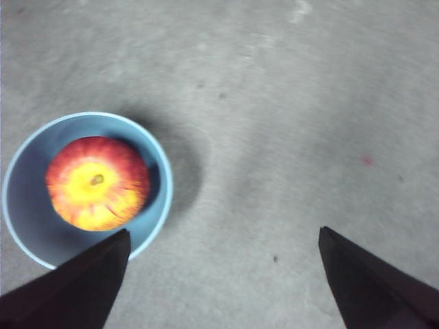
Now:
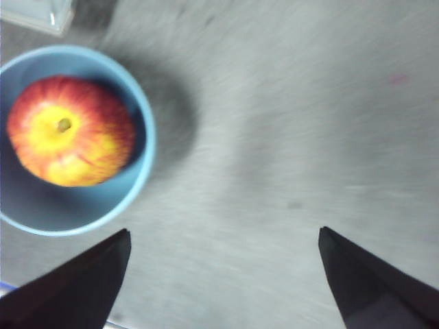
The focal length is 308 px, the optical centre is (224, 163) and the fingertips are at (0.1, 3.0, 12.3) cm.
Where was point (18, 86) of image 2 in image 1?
[57, 143]
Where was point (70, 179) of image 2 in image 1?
[95, 225]
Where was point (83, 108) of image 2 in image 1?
[116, 168]
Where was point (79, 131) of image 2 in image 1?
[111, 187]
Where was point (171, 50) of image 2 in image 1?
[188, 116]
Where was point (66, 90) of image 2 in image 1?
[105, 151]
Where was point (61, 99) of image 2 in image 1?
[99, 158]
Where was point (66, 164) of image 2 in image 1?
[94, 213]
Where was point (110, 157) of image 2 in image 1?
[131, 209]
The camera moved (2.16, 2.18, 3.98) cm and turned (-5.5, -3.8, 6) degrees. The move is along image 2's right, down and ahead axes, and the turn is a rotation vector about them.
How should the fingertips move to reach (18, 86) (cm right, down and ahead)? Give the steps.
Same point in image 1: (57, 143)
Lens distortion: small
Corrected for the turn = (57, 143) rotated by (5.5, 3.8, -6) degrees = (79, 130)
Disparity in x = 79 - 18 = 61 px
Pixels from centre = 79 - 224 = -145 px
Depth = (focal length * move right - pixels from centre * move ahead) / disparity = (308 * 2.16 - (-145) * 3.98) / 61 = (665.28 - (-577.1)) / 61 = 1242.38 / 61 = 20.4 cm
Right of the camera = (x - centre x) * depth / focal length = (18 - 224) * 20.4 / 308 = -13.6 cm
Down from the camera = (y - centre y) * depth / focal length = (86 - 163) * 20.4 / 308 = -5.1 cm
From the fingertips = (right, down, depth) - fingertips = (-13.6, -5.1, 20.4) - (0.1, 3.0, 12.3) = (-13.7, -8.1, 8.1) cm
Between the fingers? no
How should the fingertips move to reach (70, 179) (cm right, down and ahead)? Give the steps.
Same point in image 1: (95, 225)
Lens distortion: small
Corrected for the turn = (95, 225) rotated by (5.5, 3.8, -6) degrees = (126, 205)
Disparity in x = 126 - 70 = 56 px
Pixels from centre = 126 - 224 = -98 px
Depth = (focal length * move right - pixels from centre * move ahead) / disparity = (308 * 2.16 - (-98) * 3.98) / 56 = (665.28 - (-390.04)) / 56 = 1055.32 / 56 = 18.8 cm
Right of the camera = (x - centre x) * depth / focal length = (70 - 224) * 18.8 / 308 = -9.4 cm
Down from the camera = (y - centre y) * depth / focal length = (179 - 163) * 18.8 / 308 = 1.0 cm
From the fingertips = (right, down, depth) - fingertips = (-9.4, 1.0, 18.8) - (0.1, 3.0, 12.3) = (-9.5, -2.0, 6.5) cm
Between the fingers? no
